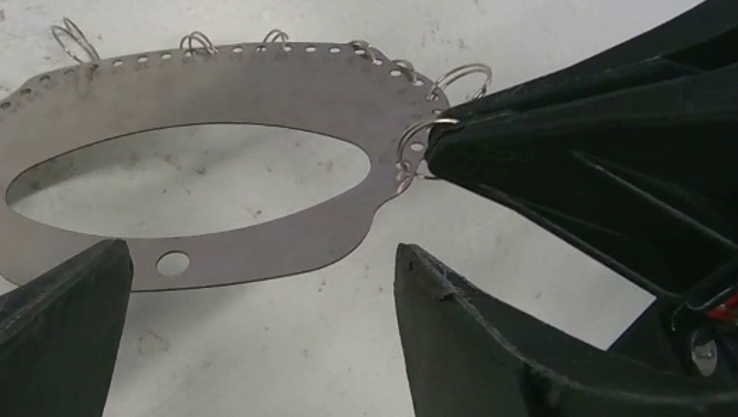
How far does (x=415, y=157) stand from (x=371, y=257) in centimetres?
12.6

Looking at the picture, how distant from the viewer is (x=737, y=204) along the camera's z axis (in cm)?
16.8

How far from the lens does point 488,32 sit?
1.251ft

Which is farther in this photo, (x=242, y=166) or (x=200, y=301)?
(x=242, y=166)

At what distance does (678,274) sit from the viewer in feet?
0.593

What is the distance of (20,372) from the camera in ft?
0.273

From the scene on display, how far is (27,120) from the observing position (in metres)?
0.200

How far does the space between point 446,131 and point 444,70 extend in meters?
0.185

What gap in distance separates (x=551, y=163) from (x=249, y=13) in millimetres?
174

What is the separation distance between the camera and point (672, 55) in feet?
0.543

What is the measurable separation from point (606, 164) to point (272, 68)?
108 mm

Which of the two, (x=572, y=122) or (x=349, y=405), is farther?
(x=349, y=405)

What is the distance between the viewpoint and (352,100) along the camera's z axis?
197mm

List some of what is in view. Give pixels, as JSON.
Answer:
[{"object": "large flat grey metal keyring", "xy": [249, 91]}]

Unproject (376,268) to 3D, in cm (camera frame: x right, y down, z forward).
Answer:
(0.2, 3.0, 30.4)

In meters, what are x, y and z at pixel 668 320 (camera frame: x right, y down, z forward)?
(0.195, 0.074, 0.435)

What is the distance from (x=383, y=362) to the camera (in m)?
0.299

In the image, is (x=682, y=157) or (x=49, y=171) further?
(x=49, y=171)
